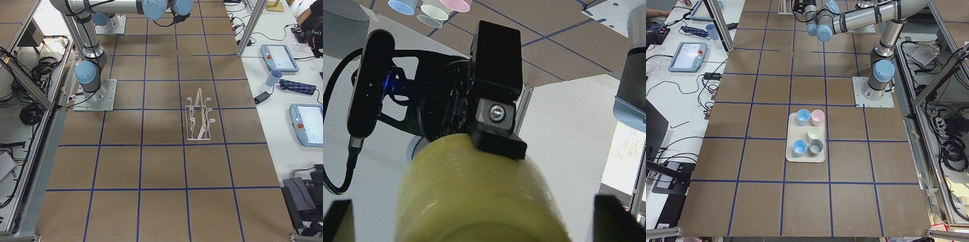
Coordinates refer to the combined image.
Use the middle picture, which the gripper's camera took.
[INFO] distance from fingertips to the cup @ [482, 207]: 0.4 cm
